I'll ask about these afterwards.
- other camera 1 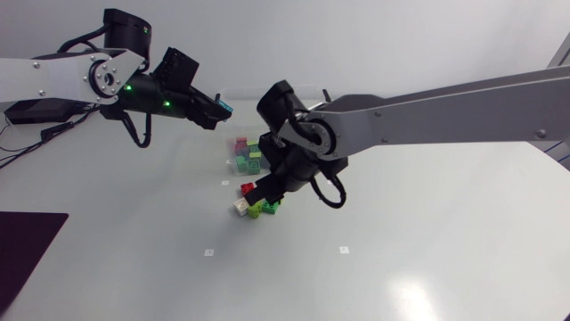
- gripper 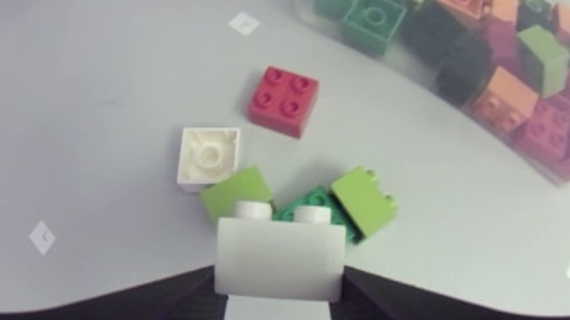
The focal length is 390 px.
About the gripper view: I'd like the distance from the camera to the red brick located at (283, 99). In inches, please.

8.4

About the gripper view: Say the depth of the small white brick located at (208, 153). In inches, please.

8.1

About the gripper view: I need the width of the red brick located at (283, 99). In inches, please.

1.3

